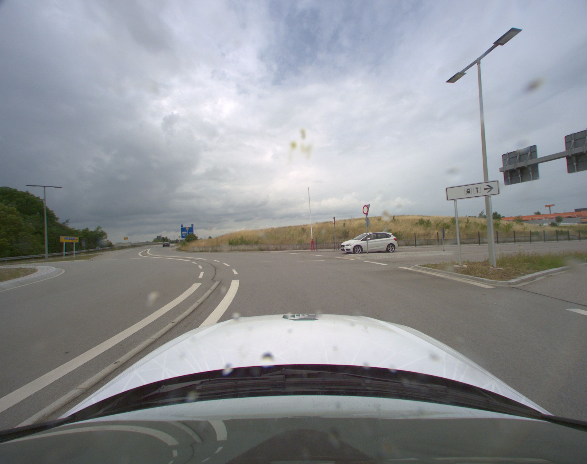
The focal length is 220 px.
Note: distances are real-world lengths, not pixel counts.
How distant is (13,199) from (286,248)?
185ft

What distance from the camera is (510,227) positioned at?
39082 mm

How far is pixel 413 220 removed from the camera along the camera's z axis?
136 ft

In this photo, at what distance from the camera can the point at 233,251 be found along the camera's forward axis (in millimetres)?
27171

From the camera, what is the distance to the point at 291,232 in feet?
112

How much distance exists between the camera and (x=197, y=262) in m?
15.6

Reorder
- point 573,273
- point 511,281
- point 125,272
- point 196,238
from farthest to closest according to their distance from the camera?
point 196,238
point 125,272
point 573,273
point 511,281

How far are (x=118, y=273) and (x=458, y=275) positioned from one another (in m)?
14.3

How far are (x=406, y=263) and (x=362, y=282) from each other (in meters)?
4.81

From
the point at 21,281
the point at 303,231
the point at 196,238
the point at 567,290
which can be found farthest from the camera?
the point at 196,238

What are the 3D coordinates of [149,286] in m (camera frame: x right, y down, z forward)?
(-4.92, 1.82, 7.31)

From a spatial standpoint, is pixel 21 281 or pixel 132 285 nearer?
pixel 132 285

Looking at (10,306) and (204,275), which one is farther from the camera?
(204,275)

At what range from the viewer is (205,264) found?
44.6ft

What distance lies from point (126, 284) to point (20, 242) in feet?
145

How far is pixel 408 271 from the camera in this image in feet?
26.7

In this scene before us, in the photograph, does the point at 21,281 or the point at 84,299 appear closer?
the point at 84,299

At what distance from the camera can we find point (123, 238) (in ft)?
202

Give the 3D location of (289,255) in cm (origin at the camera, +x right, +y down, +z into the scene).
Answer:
(-63, 194, 1710)

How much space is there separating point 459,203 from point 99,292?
41.2ft

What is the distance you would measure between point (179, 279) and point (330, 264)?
6621mm

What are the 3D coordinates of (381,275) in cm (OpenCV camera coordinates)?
(291, 152, 760)

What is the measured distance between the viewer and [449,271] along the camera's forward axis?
301 inches
